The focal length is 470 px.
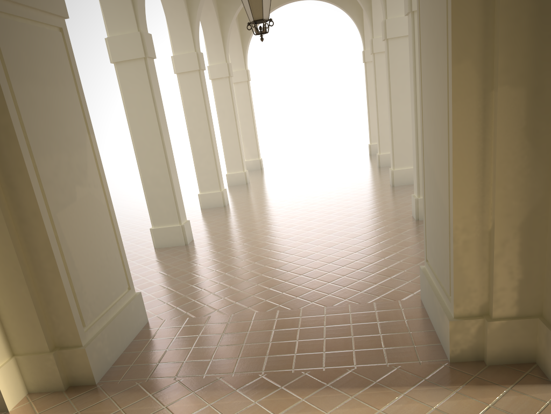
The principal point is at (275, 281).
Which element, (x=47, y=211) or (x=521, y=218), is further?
(x=47, y=211)

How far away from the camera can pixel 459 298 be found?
4.15 meters

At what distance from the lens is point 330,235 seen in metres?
8.95

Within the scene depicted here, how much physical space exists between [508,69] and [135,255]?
768cm

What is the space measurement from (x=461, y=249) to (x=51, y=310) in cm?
388

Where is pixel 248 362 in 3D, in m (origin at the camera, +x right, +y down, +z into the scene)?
(-0.28, 0.82, 4.84)

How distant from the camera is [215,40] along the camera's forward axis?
15265mm

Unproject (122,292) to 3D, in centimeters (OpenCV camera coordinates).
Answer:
(-185, 12, 570)

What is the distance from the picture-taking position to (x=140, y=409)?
4.31 meters

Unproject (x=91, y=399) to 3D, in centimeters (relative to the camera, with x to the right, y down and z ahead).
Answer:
(-180, 114, 460)

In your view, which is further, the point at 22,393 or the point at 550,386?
the point at 22,393

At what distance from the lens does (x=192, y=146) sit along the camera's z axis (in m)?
12.9

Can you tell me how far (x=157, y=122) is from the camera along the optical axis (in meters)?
8.98

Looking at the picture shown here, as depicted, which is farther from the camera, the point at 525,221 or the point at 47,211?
the point at 47,211

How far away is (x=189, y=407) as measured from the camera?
4236 mm

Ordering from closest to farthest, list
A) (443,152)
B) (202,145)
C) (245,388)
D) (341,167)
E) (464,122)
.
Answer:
(464,122), (443,152), (245,388), (202,145), (341,167)

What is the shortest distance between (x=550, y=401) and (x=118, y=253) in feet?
15.4

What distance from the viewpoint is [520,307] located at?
4.02m

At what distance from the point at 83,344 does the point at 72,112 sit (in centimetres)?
243

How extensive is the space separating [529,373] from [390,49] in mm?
9907

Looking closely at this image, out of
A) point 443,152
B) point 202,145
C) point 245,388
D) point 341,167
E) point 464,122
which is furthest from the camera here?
point 341,167

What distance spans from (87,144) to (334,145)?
72.8ft

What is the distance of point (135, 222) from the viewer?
12942mm
